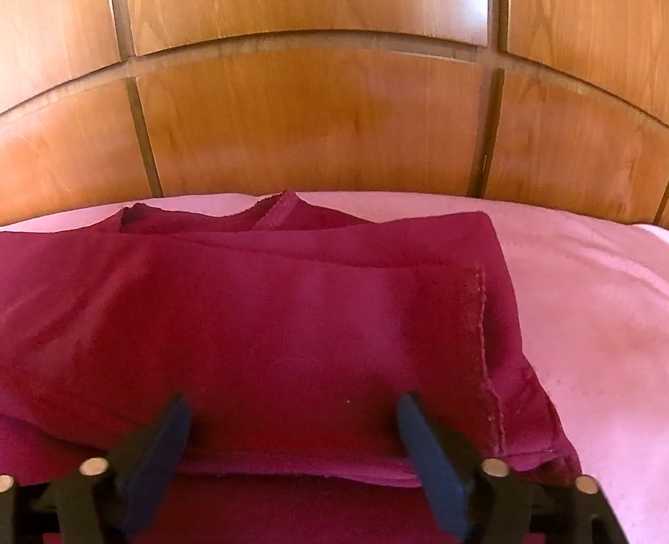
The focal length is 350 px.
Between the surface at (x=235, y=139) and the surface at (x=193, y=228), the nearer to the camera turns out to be the surface at (x=193, y=228).
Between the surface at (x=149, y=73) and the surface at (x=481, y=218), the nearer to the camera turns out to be the surface at (x=481, y=218).
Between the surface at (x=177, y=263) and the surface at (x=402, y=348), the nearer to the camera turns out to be the surface at (x=402, y=348).
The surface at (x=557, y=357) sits sixteen centimetres from the camera.
